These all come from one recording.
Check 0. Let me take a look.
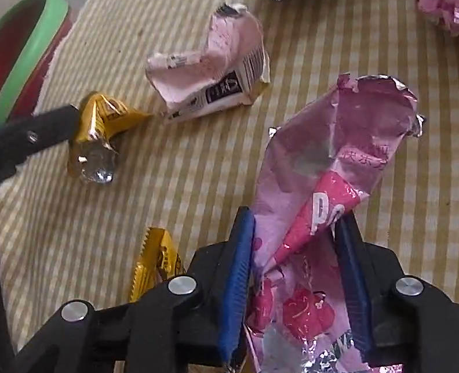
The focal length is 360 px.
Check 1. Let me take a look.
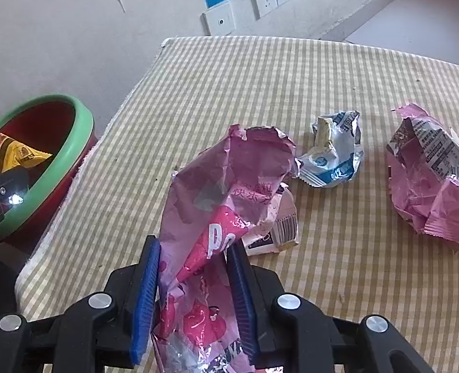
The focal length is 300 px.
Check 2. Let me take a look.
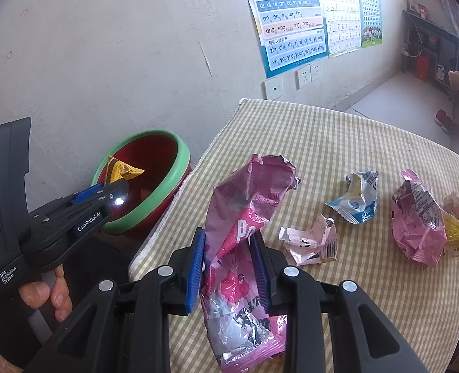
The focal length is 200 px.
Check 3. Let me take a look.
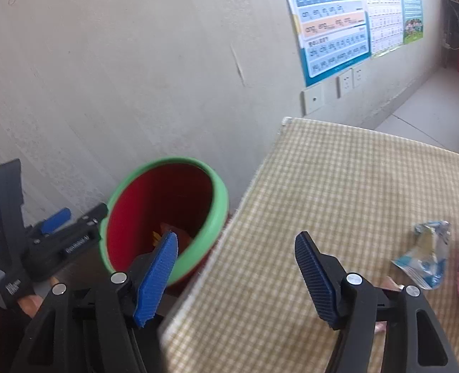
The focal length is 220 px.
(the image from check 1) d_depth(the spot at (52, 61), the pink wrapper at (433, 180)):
24.7 centimeters.
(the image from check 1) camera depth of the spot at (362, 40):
108.0 centimeters.
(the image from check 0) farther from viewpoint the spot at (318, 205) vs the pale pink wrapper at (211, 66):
The pale pink wrapper at (211, 66).
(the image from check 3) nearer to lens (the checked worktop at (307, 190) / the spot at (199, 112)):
The checked worktop at (307, 190).
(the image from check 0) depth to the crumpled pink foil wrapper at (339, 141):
11.2 centimeters.
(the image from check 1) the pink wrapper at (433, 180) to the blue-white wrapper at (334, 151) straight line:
9.2 centimeters.
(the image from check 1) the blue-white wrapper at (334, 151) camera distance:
23.1 centimeters.
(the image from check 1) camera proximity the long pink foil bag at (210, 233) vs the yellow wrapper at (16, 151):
The long pink foil bag.
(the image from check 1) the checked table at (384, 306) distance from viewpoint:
18.9 centimeters.
